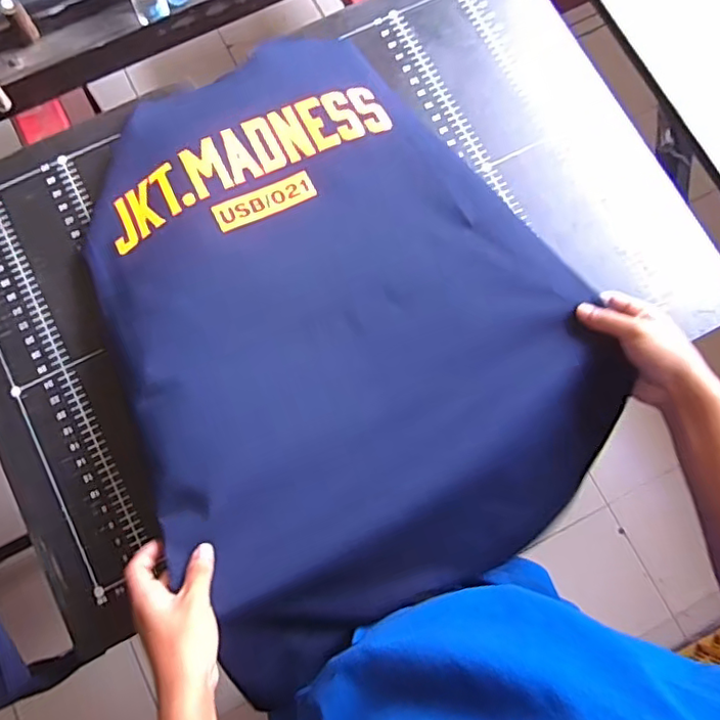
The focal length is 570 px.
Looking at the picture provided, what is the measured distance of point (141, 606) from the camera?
1.550 feet

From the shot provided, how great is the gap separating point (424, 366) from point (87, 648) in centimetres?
48.0

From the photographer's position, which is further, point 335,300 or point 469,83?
point 469,83

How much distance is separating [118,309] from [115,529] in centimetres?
25.0

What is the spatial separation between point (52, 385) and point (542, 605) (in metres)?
0.578

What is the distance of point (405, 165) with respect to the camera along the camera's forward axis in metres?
0.676

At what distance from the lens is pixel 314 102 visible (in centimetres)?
71.2

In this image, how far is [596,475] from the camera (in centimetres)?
155.8

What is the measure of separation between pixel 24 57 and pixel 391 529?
30.24 inches

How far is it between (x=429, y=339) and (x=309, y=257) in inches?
6.42

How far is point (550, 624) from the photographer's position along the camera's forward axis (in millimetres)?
389

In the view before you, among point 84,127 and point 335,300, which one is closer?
point 335,300

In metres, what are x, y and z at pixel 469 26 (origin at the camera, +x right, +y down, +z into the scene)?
(0.150, -0.458, 0.806)

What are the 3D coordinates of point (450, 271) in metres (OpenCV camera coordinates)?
(0.095, -0.093, 0.609)

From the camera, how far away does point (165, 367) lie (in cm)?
57.6

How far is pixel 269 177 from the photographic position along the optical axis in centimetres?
68.2

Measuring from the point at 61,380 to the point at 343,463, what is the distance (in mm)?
361

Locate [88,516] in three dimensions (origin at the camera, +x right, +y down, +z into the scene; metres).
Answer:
(-0.312, 0.180, 0.642)

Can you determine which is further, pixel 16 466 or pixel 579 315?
pixel 16 466

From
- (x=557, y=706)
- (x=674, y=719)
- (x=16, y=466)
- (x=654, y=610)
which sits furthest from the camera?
(x=654, y=610)

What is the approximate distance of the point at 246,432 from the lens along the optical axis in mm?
558

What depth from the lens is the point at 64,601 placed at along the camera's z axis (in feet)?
2.024

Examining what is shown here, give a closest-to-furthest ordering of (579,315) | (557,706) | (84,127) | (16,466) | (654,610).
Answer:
(557,706), (579,315), (16,466), (84,127), (654,610)
